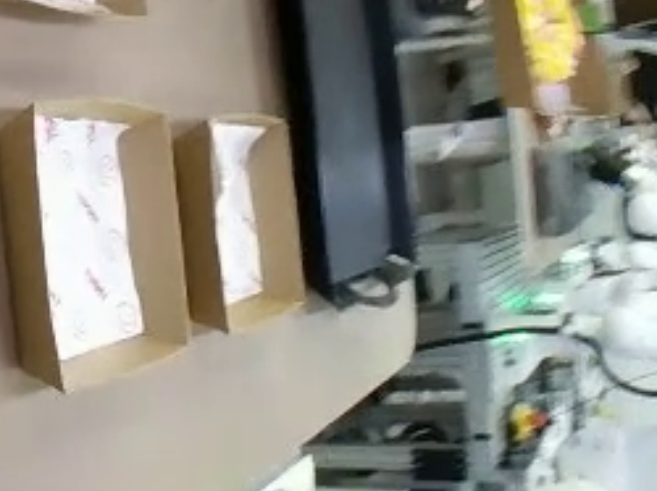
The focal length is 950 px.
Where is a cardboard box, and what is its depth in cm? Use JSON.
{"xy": [219, 305], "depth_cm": 62.5}
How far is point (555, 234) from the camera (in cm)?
253.7
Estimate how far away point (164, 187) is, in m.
0.57
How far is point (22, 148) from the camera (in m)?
0.45
